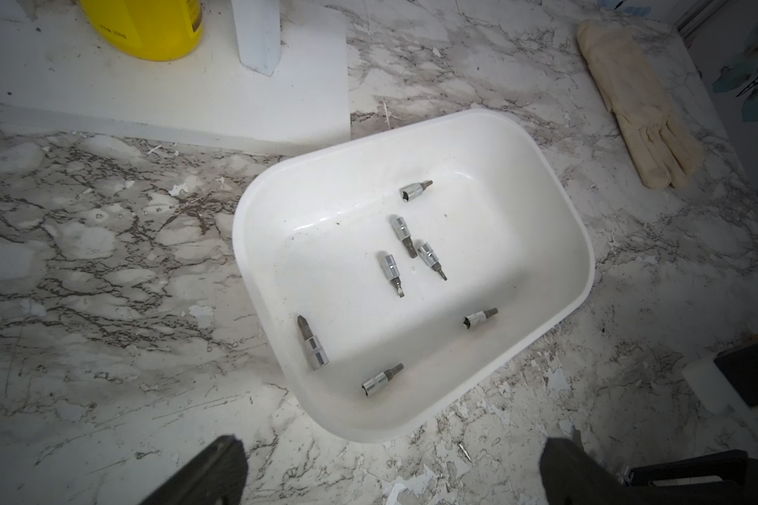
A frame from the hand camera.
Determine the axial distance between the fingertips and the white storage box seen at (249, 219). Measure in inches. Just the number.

4.4

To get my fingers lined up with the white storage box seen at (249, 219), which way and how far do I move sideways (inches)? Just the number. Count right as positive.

-3.2

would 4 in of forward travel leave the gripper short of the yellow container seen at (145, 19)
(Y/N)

Y

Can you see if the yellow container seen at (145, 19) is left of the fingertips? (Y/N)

Y

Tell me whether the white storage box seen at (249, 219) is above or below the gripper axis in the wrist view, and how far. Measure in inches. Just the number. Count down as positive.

-1.3

